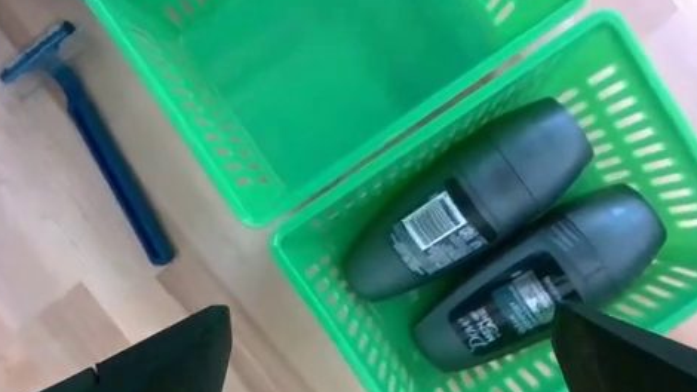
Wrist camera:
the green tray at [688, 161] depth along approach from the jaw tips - 8.0 centimeters.
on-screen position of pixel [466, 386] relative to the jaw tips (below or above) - Below.
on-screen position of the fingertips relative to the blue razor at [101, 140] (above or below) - Below.
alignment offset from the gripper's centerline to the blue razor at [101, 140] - Left: 13.1 centimeters and up: 2.5 centimeters.
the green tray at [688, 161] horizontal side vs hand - Right.
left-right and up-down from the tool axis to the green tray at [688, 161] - Right: 11.0 centimeters and up: 2.5 centimeters.
